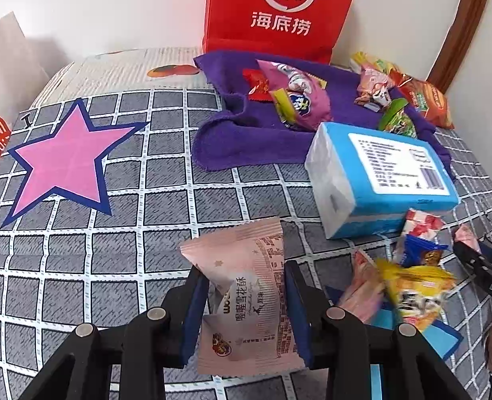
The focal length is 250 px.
How far does the camera sit from the grid-print bedspread at 89,255?
[A] 15.5 cm [B] 25.5 cm [C] 69.6 cm [D] 42.1 cm

A

How far does the camera sit from pixel 232,63?
[A] 316.5 cm [B] 147.5 cm [C] 68.8 cm [D] 32.1 cm

D

How far does the camera sit from the pale snack packet at 245,287?
[A] 9.6 cm [B] 4.7 cm

A

